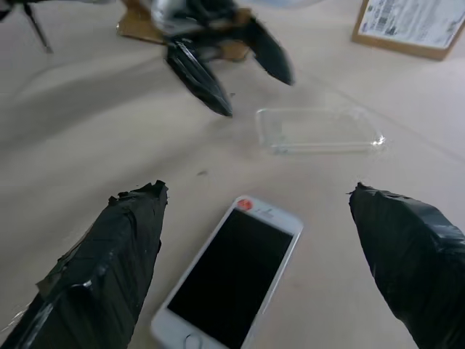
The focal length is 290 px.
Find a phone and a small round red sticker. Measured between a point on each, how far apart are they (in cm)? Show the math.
Phone: at (220, 313), depth ≈ 17.0 cm
Small round red sticker: at (244, 203), depth ≈ 22.7 cm
Offset across the image ≈ 6.2 cm
Depth offset = 22.7 − 17.0 = 5.7 cm
Straight-line distance = √(offset across the image² + depth offset²) = √(6.2² + 5.7²) = 8.4 cm
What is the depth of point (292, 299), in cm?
17.9
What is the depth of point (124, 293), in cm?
6.6
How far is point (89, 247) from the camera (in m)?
0.061
